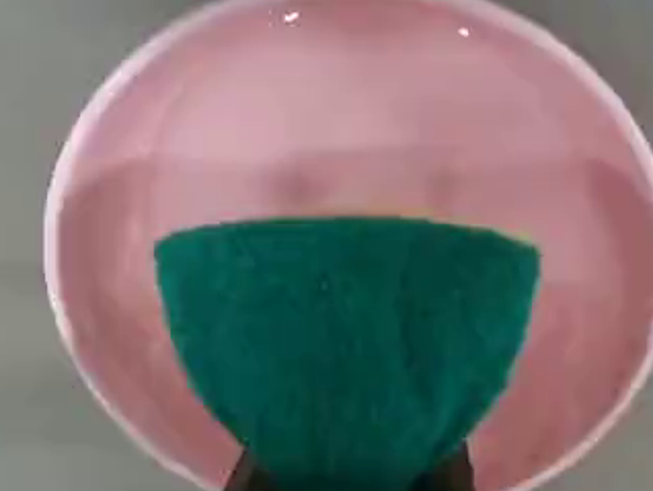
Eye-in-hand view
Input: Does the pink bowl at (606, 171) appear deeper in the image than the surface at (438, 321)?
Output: yep
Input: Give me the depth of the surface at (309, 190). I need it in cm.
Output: approx. 20.6 cm
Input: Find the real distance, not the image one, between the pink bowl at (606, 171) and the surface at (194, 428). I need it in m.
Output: approx. 0.116 m
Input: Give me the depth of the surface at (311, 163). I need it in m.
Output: approx. 0.202 m
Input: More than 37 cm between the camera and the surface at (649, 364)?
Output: nope
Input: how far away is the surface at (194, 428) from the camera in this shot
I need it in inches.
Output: approx. 7.9 in
